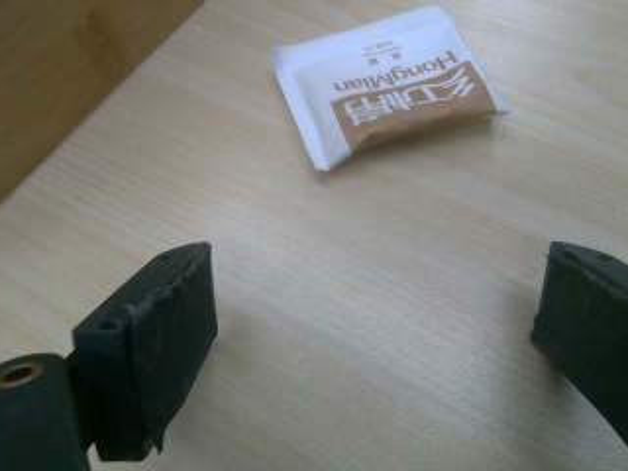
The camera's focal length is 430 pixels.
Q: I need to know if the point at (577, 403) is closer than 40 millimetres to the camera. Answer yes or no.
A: no
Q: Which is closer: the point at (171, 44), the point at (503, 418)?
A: the point at (503, 418)
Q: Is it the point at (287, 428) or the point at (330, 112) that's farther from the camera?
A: the point at (330, 112)
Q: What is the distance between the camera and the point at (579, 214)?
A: about 113 millimetres
